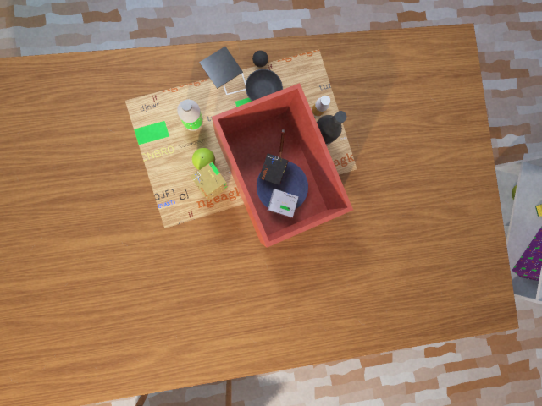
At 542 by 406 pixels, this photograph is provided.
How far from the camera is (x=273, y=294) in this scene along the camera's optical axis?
3.894 ft

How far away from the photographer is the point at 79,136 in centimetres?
114.6

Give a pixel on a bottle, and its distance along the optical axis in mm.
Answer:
[190, 114], 1048 mm

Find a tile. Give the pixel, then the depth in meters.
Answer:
[221,67], 1.197 meters

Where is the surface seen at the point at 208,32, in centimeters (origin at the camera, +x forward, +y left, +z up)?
(202.4, 34.7, 95.0)

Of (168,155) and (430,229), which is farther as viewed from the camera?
(430,229)

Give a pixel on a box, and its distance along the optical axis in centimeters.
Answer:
[283,203], 115.0 centimeters

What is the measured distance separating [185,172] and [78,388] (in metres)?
0.740

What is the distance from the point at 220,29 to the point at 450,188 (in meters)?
1.501

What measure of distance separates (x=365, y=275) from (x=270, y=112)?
621mm

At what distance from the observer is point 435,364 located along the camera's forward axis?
207.3 cm

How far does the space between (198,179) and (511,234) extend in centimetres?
172.0

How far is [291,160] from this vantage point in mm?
1210

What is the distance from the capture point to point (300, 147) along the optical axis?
121.5 cm

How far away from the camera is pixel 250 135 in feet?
3.933

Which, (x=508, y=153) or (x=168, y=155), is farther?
(x=508, y=153)

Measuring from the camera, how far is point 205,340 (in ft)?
3.798

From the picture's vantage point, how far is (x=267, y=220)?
3.910ft

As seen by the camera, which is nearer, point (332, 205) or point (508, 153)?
point (332, 205)

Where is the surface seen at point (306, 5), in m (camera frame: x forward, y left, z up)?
(2.091, -0.207, 1.138)
